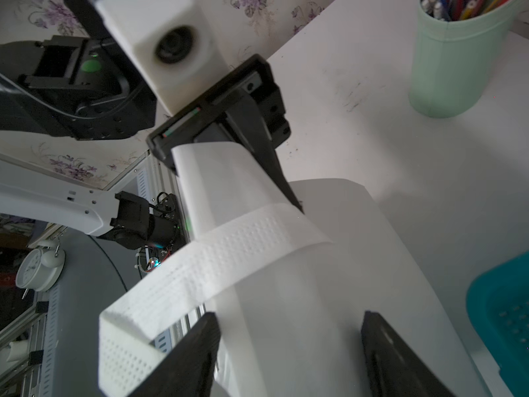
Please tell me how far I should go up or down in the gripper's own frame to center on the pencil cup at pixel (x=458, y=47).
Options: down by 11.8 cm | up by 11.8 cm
up by 11.8 cm
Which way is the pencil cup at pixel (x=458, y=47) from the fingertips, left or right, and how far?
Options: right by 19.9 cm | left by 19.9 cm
right by 19.9 cm
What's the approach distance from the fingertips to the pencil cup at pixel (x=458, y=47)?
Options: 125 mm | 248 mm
248 mm
